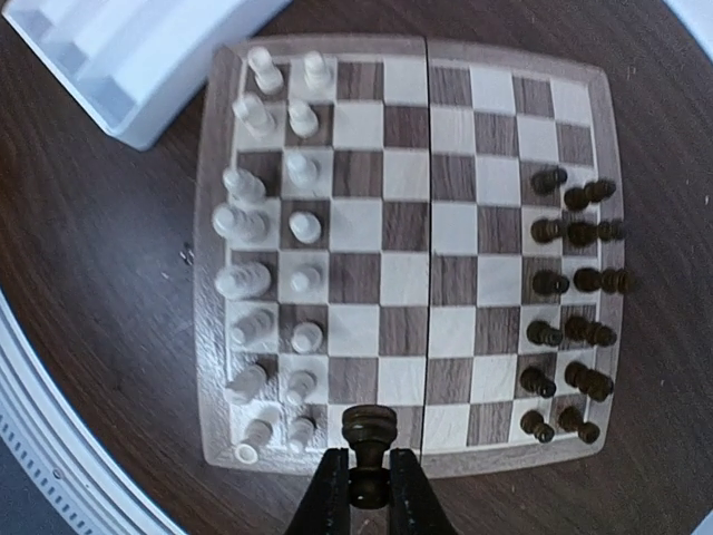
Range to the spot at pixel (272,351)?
Its depth is about 21.7 cm.
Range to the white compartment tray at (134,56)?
Its depth is about 23.8 cm.
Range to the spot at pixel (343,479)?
Its depth is about 7.6 cm.
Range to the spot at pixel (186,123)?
Its depth is about 24.1 cm.
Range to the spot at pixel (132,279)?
Its depth is about 24.1 cm.
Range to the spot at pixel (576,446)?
Its depth is about 22.0 cm.
